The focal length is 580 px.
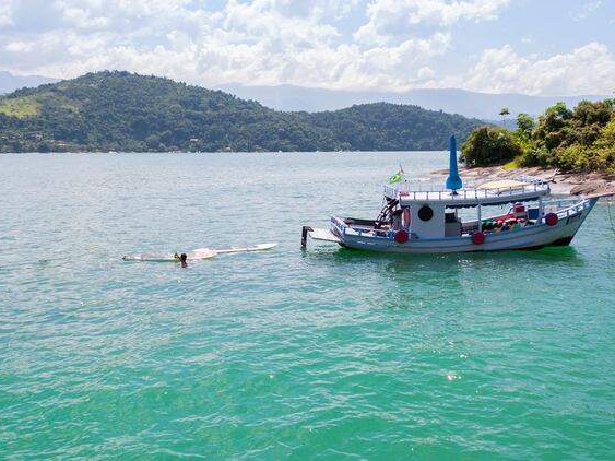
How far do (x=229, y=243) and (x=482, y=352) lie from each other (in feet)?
82.1

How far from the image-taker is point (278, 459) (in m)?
13.6

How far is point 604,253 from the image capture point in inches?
1369

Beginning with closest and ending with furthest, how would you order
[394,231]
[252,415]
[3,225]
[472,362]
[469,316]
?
1. [252,415]
2. [472,362]
3. [469,316]
4. [394,231]
5. [3,225]

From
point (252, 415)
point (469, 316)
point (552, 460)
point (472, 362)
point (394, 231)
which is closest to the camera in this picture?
point (552, 460)

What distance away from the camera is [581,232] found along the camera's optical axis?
42676 millimetres

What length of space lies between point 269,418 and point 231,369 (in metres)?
3.47

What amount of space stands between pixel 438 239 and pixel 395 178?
176 inches

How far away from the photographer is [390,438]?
14.3 m

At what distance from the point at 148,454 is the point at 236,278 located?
17174 millimetres

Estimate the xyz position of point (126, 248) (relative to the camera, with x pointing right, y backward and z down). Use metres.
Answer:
(-12.11, -39.50, 1.21)

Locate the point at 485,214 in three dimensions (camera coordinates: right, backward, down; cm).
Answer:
(1714, -5580, -152)

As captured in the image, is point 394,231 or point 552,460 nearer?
point 552,460

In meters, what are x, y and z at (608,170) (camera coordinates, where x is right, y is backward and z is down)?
(35.28, -67.44, -6.96)

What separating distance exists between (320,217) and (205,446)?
135 ft

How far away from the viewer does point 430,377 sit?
17694 mm

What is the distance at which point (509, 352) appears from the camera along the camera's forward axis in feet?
63.5

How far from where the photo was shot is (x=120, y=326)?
76.0ft

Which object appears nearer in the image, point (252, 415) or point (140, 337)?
point (252, 415)

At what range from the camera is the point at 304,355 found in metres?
19.6

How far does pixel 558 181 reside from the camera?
69831 mm

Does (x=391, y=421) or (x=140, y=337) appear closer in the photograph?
(x=391, y=421)

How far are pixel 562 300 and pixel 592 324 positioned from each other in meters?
3.47
